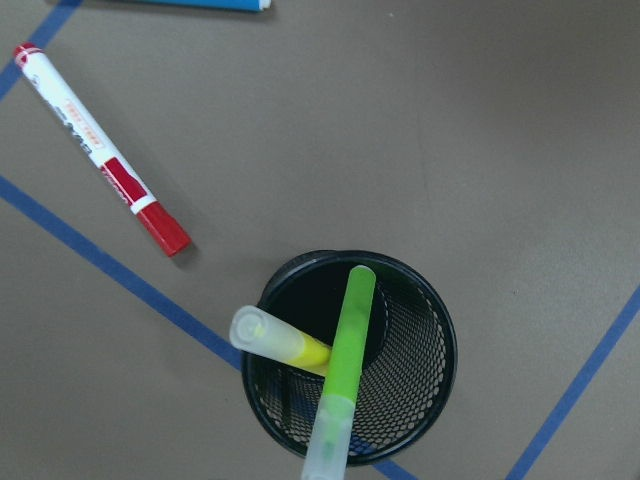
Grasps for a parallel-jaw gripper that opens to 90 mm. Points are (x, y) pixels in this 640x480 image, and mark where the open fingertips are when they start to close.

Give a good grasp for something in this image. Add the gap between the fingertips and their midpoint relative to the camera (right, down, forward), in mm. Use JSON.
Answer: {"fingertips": [[78, 170], [131, 132]], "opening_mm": 36, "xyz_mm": [-120, -49, 258]}

